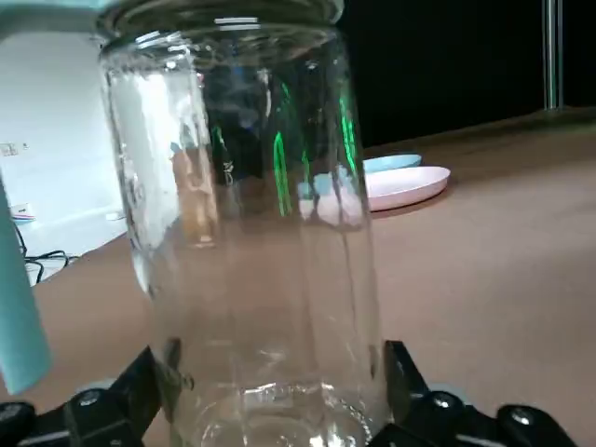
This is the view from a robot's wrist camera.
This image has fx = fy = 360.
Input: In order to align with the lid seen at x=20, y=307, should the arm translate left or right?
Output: left
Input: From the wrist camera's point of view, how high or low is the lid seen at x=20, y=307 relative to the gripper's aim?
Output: up: 3.0 centimetres
